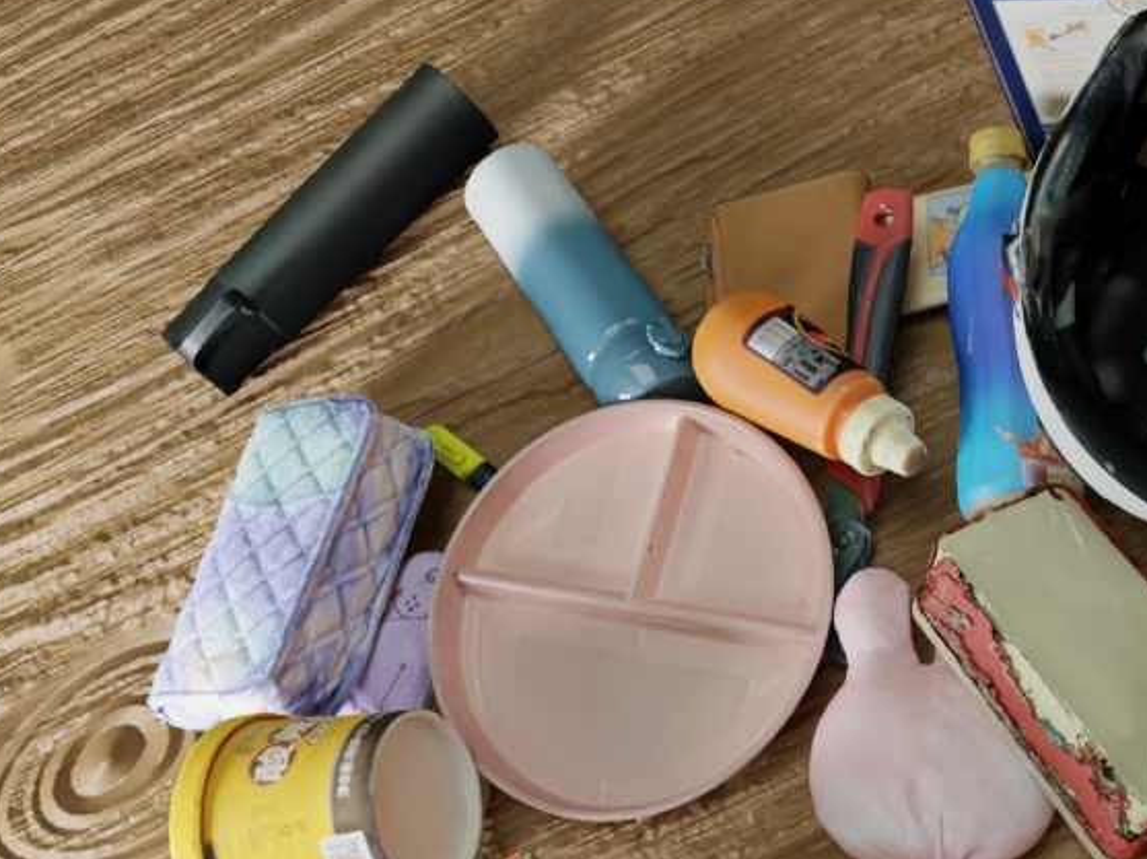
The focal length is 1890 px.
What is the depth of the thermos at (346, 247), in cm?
120.3
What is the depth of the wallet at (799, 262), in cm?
108.9
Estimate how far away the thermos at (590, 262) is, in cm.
111.9
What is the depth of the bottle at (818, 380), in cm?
98.8
